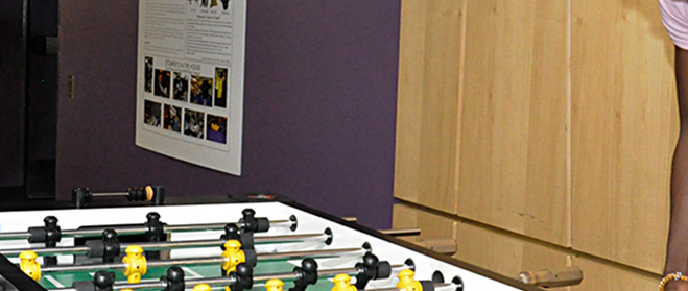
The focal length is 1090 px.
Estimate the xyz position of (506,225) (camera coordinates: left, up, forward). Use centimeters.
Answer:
(-44, -22, 301)

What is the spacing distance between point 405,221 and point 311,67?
753mm

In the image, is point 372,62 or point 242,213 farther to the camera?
point 372,62

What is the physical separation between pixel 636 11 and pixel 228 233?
1097mm

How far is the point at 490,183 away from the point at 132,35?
8.47ft

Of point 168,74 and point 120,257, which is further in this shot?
point 168,74

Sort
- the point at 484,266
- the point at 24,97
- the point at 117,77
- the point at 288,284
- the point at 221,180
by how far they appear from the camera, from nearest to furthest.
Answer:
1. the point at 288,284
2. the point at 484,266
3. the point at 221,180
4. the point at 117,77
5. the point at 24,97

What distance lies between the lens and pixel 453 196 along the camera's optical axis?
10.5ft

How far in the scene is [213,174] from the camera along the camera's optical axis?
177 inches

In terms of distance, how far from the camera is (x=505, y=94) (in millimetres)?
3008

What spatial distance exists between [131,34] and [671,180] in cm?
332

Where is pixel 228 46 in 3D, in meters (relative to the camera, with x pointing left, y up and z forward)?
(0.47, 0.40, 4.38)

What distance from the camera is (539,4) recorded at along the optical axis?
2.88 meters

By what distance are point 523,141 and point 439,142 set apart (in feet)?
1.18

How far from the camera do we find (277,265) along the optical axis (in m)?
2.40

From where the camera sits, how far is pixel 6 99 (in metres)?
7.76

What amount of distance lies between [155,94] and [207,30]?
0.52 meters

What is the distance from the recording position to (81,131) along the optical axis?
5621mm

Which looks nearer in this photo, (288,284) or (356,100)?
(288,284)

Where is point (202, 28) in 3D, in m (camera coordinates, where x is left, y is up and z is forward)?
(0.59, 0.49, 4.53)

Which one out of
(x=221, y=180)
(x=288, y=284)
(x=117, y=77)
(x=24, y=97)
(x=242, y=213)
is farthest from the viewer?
(x=24, y=97)

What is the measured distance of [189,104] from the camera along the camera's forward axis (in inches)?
181

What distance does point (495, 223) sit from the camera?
10.0ft
